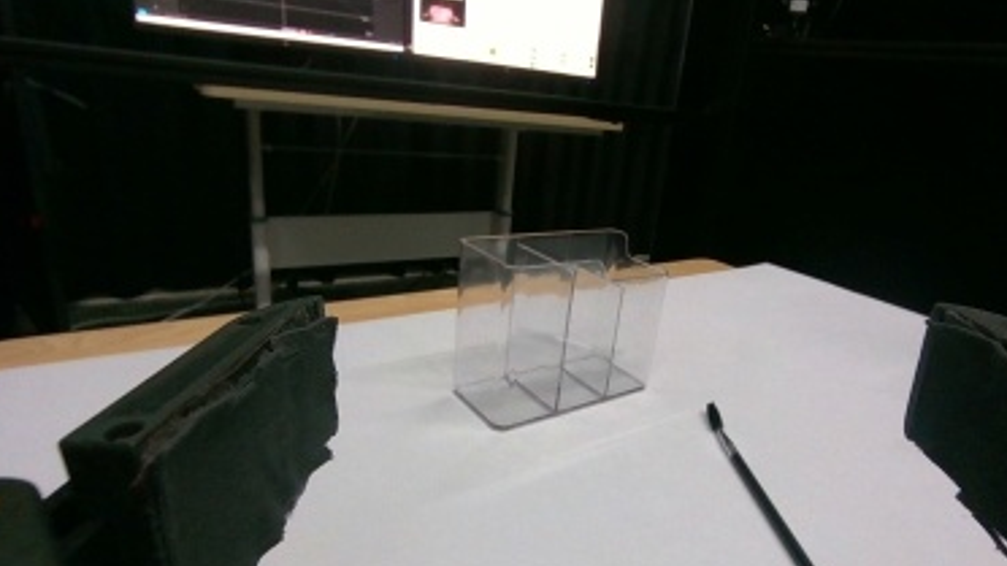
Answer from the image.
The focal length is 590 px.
Which of the box at <561, 326> and the pen at <775, 513> is the camera farther from?
(a) the box
(b) the pen
(a)
will need to grip the box at <561, 326>, how wide is it
(a) 9.2 centimeters
(b) 13.4 centimeters
(c) 4.3 centimeters
(d) 6.3 centimeters
(b)
